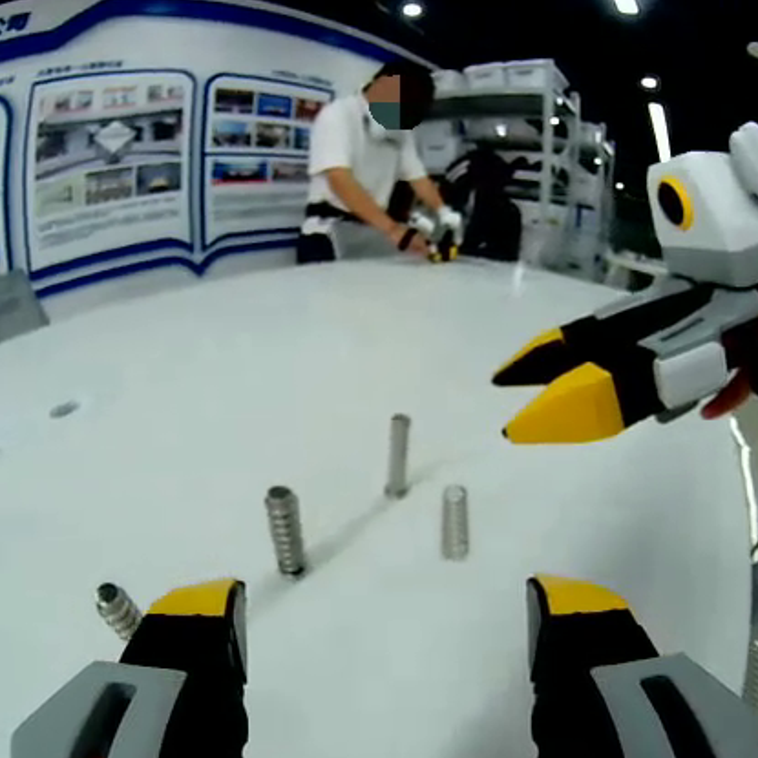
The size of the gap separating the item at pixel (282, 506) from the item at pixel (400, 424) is 8 cm.
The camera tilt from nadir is 65 degrees.
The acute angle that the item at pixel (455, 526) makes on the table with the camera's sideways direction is 84 degrees.
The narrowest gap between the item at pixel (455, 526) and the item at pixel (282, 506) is 8 cm.
